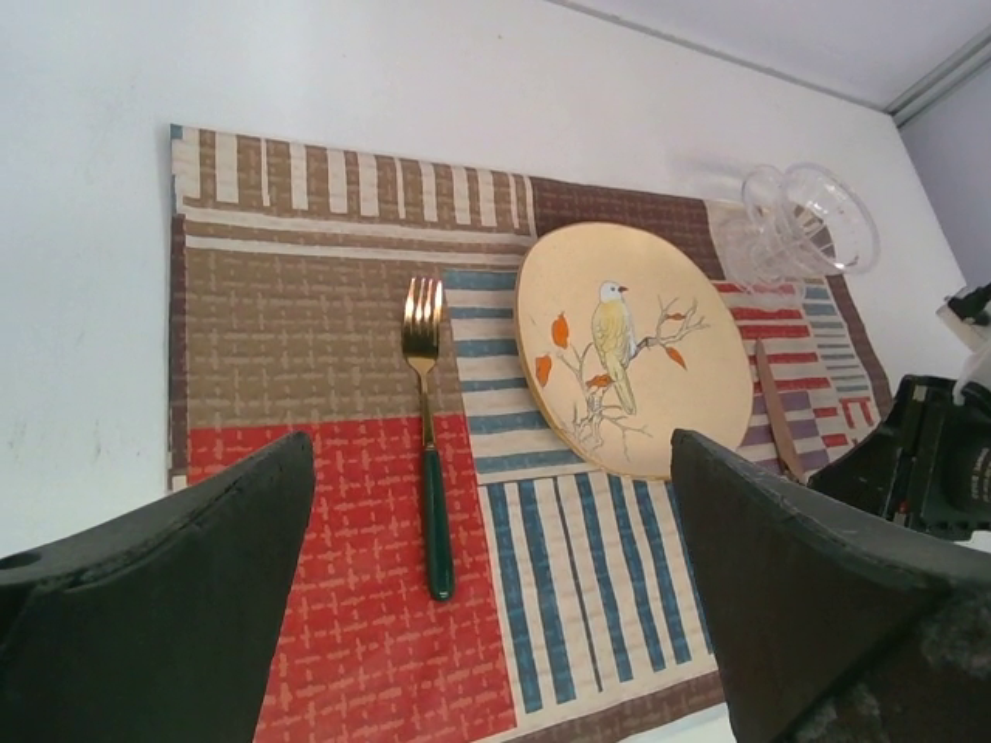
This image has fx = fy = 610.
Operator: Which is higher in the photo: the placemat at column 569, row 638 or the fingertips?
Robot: In the photo, the fingertips appear higher than the placemat at column 569, row 638.
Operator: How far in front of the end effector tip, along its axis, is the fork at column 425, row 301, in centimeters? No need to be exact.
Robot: Something like 20cm.
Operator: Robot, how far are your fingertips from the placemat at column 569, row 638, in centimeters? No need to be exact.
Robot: 25cm in a straight line.
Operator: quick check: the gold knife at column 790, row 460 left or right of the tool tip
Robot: I'm going with right.
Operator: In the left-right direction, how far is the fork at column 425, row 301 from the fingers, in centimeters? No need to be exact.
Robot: Around 5cm to the left.
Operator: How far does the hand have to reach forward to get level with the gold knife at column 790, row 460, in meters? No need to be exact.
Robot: About 0.17m.
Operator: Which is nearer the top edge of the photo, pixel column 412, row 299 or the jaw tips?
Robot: Pixel column 412, row 299 is nearer the top of the photo than the jaw tips.
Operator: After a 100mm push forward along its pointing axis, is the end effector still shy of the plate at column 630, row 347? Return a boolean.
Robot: True
